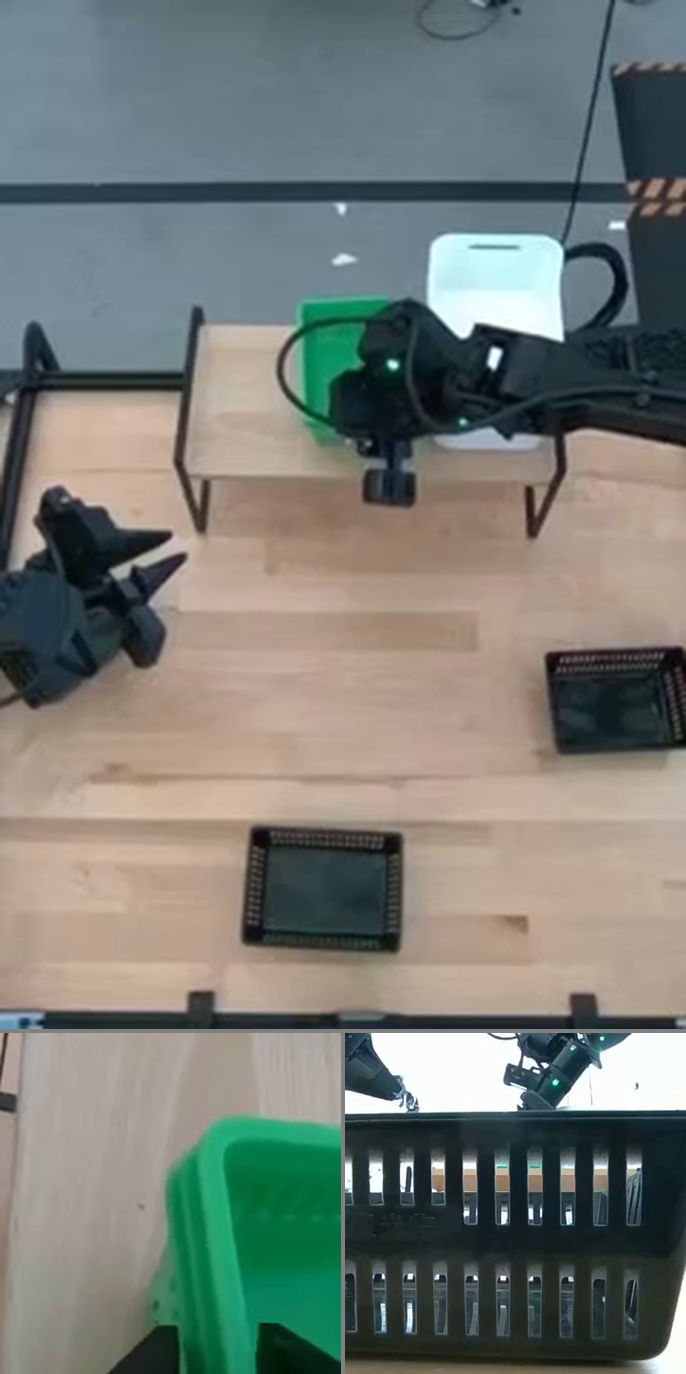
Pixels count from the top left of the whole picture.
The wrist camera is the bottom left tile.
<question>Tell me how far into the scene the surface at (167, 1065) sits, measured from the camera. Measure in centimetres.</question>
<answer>About 18.9 cm</answer>
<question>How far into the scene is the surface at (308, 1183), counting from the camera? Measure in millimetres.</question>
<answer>About 118 mm</answer>
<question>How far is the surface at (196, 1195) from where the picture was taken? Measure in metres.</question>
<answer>About 0.097 m</answer>
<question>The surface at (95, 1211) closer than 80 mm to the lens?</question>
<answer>Nope</answer>
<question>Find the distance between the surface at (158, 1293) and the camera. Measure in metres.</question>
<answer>About 0.145 m</answer>
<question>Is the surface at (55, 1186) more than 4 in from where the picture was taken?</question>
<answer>Yep</answer>
